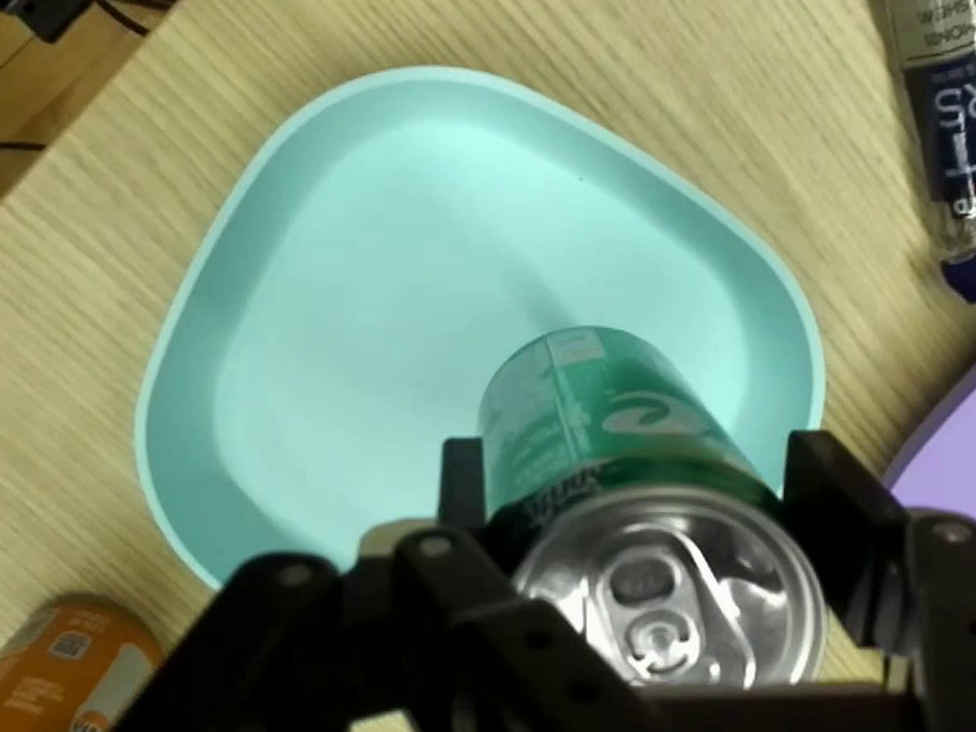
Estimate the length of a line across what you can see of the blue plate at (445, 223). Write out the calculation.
True size ≈ 18.3 cm
Edges: (153, 360), (762, 242)
Apparent size = √((762 − 153)² + (360 − 242)²) = 620 px
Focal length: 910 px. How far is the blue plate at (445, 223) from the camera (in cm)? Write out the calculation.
Depth = focal length × true size ÷ apparent size = 910 × 18.3 ÷ 620 = 26.9 cm
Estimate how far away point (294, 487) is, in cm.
31.2
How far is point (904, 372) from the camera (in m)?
0.293
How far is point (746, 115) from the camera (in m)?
0.270
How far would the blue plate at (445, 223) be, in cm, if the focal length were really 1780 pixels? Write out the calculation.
Depth = focal length × true size ÷ apparent size = 1780 × 18.3 ÷ 620 = 52.5 cm
